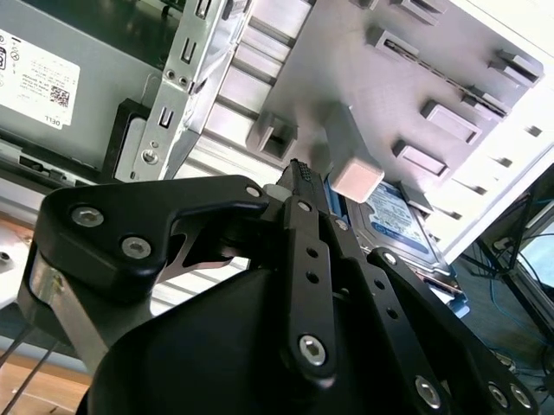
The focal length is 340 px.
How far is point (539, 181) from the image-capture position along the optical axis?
1.239 m

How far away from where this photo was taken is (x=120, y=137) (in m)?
0.192

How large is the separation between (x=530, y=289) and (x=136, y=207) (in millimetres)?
1284

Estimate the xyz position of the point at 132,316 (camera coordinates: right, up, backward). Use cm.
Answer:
(-3.0, -2.3, -7.1)

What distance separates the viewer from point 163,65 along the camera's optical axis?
0.190 meters

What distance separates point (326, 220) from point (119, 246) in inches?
2.96

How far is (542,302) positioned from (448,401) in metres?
1.253

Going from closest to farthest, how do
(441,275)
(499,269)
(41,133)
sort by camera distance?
(41,133) → (441,275) → (499,269)

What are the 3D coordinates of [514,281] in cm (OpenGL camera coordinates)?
(73.3, -23.4, -104.1)

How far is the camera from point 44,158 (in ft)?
0.672

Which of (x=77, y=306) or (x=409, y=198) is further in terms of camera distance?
(x=409, y=198)

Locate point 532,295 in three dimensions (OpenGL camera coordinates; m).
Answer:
(0.774, -0.271, -1.021)

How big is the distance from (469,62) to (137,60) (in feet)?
0.950

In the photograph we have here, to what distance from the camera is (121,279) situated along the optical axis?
0.068 meters

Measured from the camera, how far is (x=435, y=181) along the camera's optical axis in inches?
14.84

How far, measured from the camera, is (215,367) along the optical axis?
6.0 centimetres

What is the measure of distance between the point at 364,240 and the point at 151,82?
0.574 ft

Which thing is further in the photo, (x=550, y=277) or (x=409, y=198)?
(x=550, y=277)

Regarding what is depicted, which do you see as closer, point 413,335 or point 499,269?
point 413,335

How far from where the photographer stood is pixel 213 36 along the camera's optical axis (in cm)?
16.5

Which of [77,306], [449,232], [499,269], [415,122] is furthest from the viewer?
[499,269]

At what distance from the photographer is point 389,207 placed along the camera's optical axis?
1.053 ft
